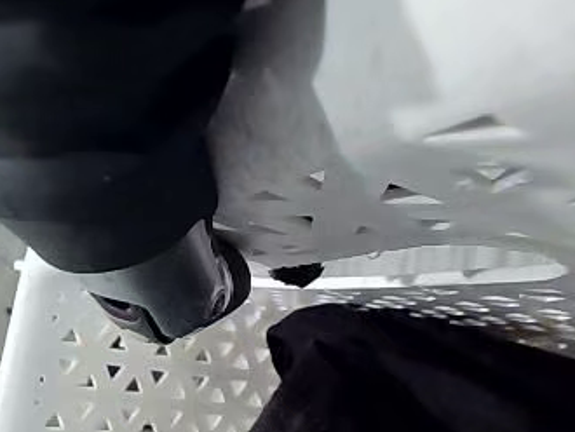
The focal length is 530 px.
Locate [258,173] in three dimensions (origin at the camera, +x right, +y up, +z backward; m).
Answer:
(-0.005, 0.007, -0.085)

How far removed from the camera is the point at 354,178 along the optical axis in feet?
0.26

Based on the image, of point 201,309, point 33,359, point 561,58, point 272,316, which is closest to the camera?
point 561,58

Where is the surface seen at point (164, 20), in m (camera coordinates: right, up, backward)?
(-0.011, 0.018, -0.049)

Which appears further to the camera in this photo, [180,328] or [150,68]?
[180,328]

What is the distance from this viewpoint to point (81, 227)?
69 mm

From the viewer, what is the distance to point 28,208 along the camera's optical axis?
0.07 meters

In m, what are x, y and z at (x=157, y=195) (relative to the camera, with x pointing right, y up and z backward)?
(-0.017, 0.003, -0.069)

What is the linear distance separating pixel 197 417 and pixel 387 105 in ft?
0.68

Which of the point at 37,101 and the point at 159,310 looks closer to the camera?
the point at 37,101

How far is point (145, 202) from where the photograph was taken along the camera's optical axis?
0.227 ft

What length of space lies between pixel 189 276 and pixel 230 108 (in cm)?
3.2

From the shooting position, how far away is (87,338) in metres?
0.21

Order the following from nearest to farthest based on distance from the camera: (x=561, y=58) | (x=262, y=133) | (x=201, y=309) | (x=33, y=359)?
1. (x=561, y=58)
2. (x=262, y=133)
3. (x=201, y=309)
4. (x=33, y=359)

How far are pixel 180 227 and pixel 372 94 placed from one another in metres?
0.04

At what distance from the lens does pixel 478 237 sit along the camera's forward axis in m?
0.10

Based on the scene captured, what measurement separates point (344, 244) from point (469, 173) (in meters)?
0.04

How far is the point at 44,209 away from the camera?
6.4 cm

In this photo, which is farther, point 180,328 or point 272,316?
point 272,316

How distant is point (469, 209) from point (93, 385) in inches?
6.99

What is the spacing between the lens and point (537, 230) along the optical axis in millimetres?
87

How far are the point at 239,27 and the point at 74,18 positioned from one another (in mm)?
19

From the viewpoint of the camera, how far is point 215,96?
63 millimetres
